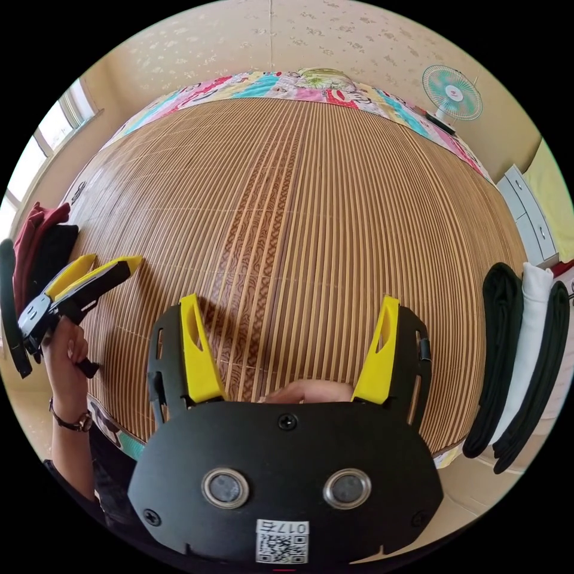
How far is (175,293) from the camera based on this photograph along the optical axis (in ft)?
0.48
